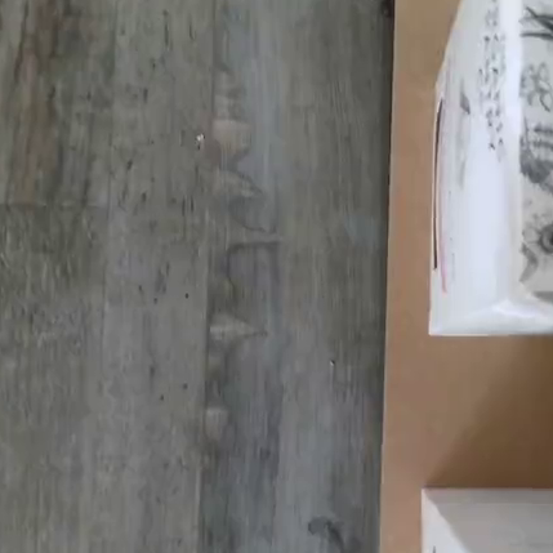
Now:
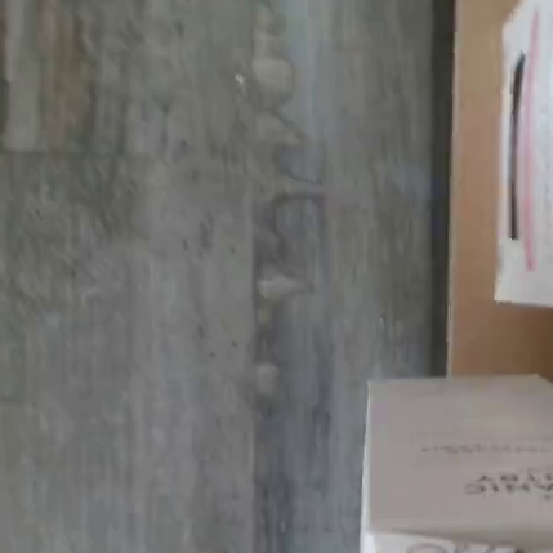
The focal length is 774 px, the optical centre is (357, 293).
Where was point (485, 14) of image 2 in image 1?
[416, 74]
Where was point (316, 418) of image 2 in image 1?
[264, 463]
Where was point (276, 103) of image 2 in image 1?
[233, 159]
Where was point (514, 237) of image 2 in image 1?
[436, 266]
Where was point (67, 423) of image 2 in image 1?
[17, 464]
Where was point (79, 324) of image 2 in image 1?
[34, 366]
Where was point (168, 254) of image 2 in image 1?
[124, 300]
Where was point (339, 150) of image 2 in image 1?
[291, 203]
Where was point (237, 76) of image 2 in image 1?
[198, 136]
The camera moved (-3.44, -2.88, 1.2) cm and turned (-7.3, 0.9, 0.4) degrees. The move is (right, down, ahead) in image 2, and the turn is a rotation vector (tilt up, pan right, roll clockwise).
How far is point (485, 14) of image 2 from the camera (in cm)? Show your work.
Same point in image 1: (416, 74)
Lens distortion: small
Without the rotation = (416, 74) rotated by (7.3, -0.9, -0.4) degrees = (404, -37)
Disparity in x = 404 - 485 = -81 px
Pixels from centre = 404 - 357 = 47 px
Depth = (focal length · move right - pixels from centre · move ahead) / disparity = (774 · (-3.44) - 47 · 1.2) / (-81) = (-2662.56 - 56.4) / (-81) = -2718.96 / (-81) = 33.6 cm
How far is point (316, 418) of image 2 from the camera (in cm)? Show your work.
Same point in image 1: (264, 463)
Lens distortion: small
Without the rotation = (264, 463) rotated by (7.3, -0.9, -0.4) degrees = (254, 363)
Disparity in x = 254 - 316 = -62 px
Pixels from centre = 254 - 357 = -103 px
Depth = (focal length · move right - pixels from centre · move ahead) / disparity = (774 · (-3.44) - (-103) · 1.2) / (-62) = (-2662.56 - (-123.6)) / (-62) = -2538.96 / (-62) = 41.0 cm
